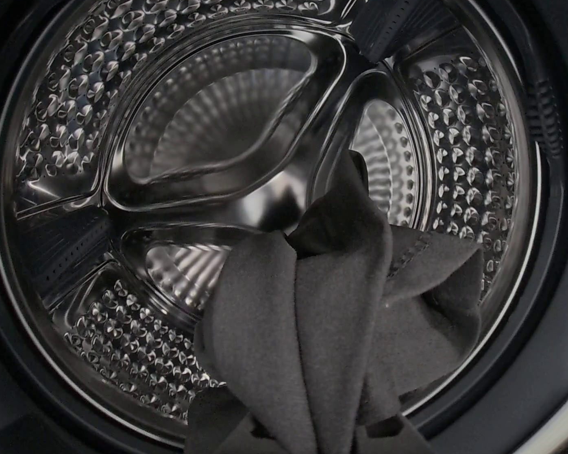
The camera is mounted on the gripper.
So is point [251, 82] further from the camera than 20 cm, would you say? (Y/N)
Y

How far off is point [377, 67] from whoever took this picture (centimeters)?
approx. 24.9 cm

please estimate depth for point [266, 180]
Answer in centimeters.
approx. 26.3 cm

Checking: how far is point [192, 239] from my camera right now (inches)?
approx. 11.3 in

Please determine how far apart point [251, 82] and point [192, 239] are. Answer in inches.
approx. 8.9 in

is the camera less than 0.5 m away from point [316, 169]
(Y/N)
Y

